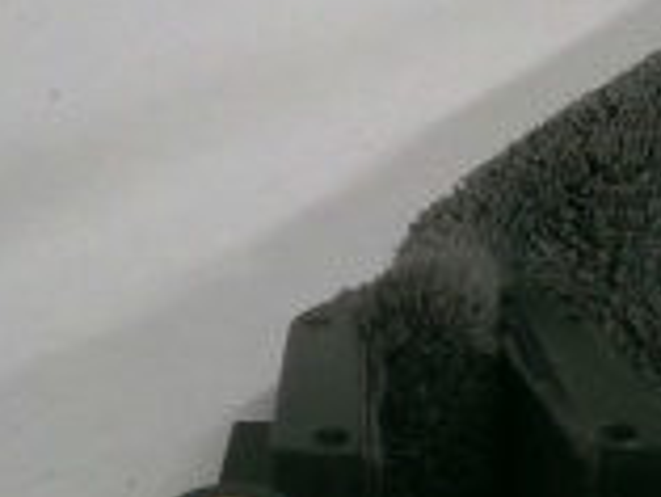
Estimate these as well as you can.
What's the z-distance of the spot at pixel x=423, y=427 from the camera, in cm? I'd estimate 9.0 centimetres.
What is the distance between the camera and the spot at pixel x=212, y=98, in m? Somewhere near 0.129 metres.
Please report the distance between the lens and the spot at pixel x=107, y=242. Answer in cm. 11.5 centimetres.
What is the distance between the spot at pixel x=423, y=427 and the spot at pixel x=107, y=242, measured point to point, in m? My estimate is 0.049 metres.
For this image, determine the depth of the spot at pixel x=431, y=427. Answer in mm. About 90 millimetres.
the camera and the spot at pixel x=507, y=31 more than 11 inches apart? no
